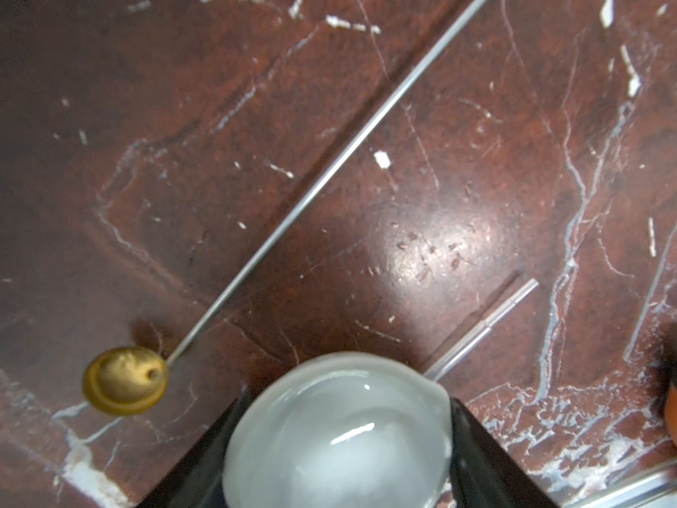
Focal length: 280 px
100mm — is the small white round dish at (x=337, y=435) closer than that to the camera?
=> yes
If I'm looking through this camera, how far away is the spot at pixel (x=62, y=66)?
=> 67mm
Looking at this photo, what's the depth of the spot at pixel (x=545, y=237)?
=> 96mm
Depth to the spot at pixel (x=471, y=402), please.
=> 112mm
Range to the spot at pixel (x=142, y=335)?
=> 88mm
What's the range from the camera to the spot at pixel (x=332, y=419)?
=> 76mm
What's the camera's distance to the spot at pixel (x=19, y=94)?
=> 68mm
